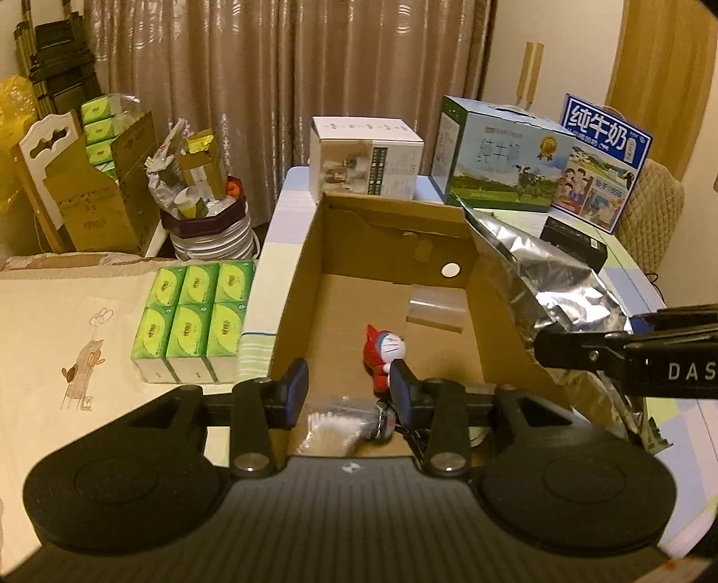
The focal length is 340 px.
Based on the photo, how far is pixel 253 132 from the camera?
4.600 feet

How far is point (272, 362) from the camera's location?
198 mm

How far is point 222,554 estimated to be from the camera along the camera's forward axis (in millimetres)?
35

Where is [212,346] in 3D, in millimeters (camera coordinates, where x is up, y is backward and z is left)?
(-113, -557, 248)

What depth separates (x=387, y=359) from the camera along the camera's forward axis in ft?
1.042

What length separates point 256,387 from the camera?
0.309ft

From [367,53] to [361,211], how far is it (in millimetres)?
1206

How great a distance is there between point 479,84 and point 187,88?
1312mm

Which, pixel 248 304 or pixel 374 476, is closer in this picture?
pixel 374 476

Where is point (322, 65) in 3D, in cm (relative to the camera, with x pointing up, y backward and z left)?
(94.1, -121.5, 11.9)

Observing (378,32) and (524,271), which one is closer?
(524,271)

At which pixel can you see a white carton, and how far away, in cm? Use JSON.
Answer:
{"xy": [366, 157], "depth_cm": 52.5}

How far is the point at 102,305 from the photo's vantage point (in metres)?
0.709

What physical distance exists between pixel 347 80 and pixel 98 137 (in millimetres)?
1029

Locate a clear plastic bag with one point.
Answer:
(433, 307)

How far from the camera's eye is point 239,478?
55 millimetres

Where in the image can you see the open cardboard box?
[305, 269]

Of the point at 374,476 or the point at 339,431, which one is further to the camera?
the point at 339,431

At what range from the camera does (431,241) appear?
40.0cm

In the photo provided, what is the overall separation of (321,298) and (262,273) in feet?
0.307
